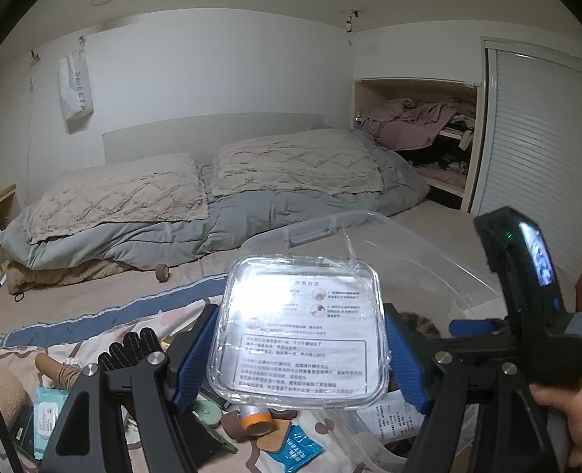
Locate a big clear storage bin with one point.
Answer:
(380, 232)

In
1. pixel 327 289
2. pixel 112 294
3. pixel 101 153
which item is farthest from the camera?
pixel 101 153

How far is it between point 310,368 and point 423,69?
52.04 inches

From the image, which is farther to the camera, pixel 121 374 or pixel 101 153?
pixel 101 153

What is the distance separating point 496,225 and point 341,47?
5.059 ft

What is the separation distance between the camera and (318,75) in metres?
1.175

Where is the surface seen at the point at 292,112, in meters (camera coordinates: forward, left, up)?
(1.206, -0.003, 0.660)

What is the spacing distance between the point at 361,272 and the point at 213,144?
3.671 ft

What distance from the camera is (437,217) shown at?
905mm

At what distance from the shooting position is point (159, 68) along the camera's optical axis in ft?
2.605

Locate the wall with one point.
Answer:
[75,91]

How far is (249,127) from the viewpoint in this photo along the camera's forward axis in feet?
3.667

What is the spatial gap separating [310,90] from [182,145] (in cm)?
74.0

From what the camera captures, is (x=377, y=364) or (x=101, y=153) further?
(x=101, y=153)

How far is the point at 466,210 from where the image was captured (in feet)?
2.975

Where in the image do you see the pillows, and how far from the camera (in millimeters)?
(118, 200), 623 millimeters

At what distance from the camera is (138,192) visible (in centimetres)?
65.1

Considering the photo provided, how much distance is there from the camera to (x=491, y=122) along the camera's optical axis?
689mm

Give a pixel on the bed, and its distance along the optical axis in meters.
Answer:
(97, 301), 0.497 meters

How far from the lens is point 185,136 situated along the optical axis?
0.988m

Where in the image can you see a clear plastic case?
[301, 329]

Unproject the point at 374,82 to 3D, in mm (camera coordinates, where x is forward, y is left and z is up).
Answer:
(1212, -487, 920)
